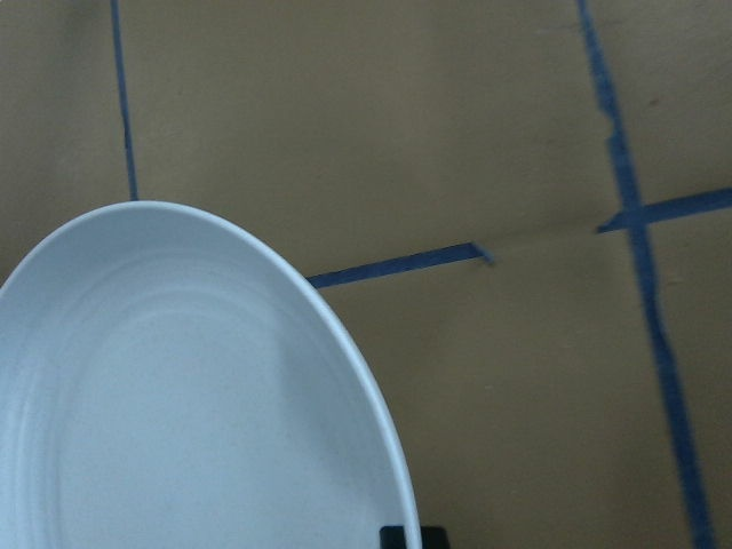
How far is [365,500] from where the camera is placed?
0.161 metres

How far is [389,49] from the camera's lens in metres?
0.356

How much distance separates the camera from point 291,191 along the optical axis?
39.4 cm

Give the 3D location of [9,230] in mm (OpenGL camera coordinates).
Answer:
(-397, 47, -585)

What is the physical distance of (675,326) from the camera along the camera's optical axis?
270 mm

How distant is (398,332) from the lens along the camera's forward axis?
1.134ft

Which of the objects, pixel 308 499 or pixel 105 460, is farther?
pixel 105 460

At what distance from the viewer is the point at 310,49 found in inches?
15.31

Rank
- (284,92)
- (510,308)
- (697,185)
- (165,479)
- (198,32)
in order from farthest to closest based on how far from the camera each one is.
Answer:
(198,32) > (284,92) > (510,308) > (697,185) > (165,479)

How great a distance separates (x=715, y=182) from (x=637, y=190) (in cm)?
3.5

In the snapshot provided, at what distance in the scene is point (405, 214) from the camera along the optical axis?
346mm

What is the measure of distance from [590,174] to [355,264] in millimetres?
158

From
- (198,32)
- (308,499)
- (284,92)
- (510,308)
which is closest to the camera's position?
(308,499)

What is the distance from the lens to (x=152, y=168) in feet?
1.540

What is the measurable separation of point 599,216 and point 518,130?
0.069m

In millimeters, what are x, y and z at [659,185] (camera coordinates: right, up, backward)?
(152, 45, -275)

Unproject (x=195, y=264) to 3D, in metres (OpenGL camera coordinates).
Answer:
(-0.063, 0.003, -0.192)

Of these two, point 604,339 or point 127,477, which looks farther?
point 604,339

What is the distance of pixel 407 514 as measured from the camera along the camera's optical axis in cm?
15.0

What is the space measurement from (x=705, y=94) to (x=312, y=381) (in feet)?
0.805

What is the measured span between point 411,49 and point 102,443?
288 mm

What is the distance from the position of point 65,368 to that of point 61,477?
0.046 m
